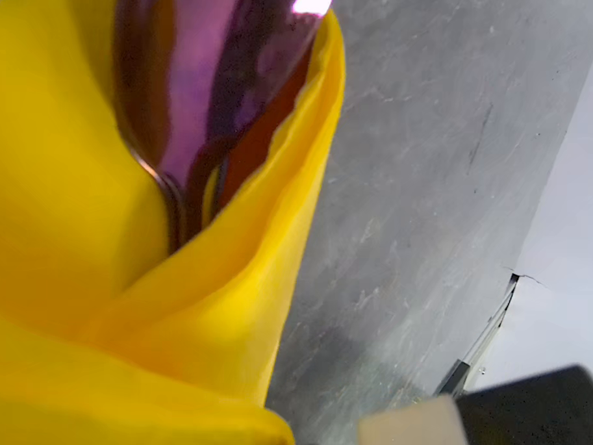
What's the z-distance of the spot at 454,336 from the camera? A rough figure will do. Answer in a sentence. Its depth is about 39 cm.
How far off is the spot at 443,156 from whoever took this picture? A rough figure will do. Tell me briefly. Around 20 cm.
camera to the spot at 369,123 distance pls
A rough figure will do. Tell me briefly. Approximately 13 cm.
Which one is farther, camera-wise: the spot at 587,206 or the spot at 412,127? Answer in a sentence. The spot at 587,206 lies farther out.
Estimate the real-world distance between the spot at 412,127 and the spot at 587,206. A rough figure will do. Tell me briefly. 52 cm
the spot at 160,228 further than 10 cm from cam
Write 1 for yes and 0 for no. 0
